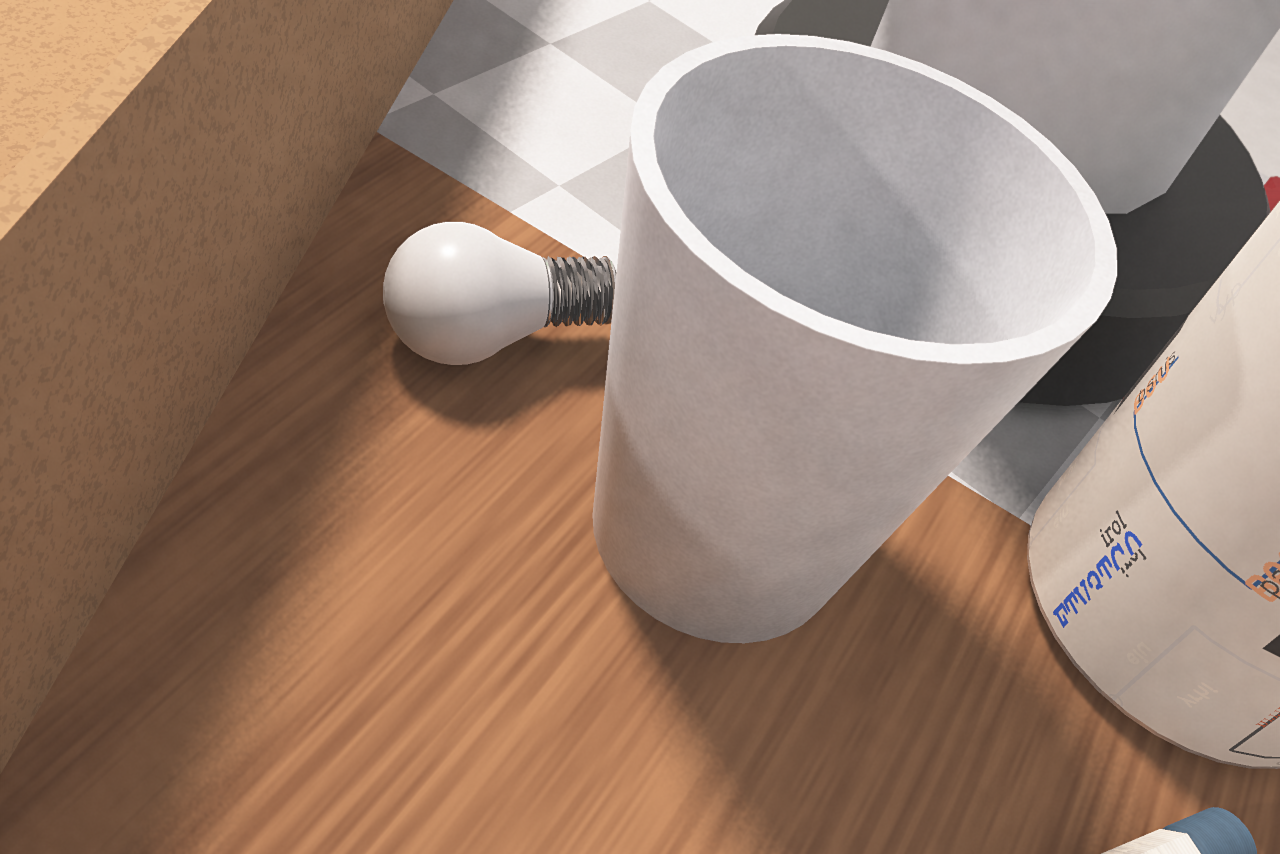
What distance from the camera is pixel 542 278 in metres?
0.217

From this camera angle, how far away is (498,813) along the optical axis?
0.170 meters

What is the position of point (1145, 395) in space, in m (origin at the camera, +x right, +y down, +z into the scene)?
(0.084, -0.005, 0.191)

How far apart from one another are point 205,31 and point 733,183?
8.0cm

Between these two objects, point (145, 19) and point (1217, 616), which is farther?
point (145, 19)

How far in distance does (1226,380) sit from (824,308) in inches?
2.52

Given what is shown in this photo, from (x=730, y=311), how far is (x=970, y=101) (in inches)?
2.48

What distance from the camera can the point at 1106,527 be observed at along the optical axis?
194 millimetres

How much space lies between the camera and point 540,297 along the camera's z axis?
0.710 feet

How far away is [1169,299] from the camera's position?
0.233m

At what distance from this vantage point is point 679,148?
0.551 ft

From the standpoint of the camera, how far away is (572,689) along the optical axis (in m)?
0.186

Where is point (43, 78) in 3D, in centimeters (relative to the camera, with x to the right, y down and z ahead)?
(-13.0, -7.6, 25.0)

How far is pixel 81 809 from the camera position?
0.158m

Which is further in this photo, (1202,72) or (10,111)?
(10,111)

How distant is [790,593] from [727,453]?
0.126 feet

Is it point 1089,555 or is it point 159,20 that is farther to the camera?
point 1089,555
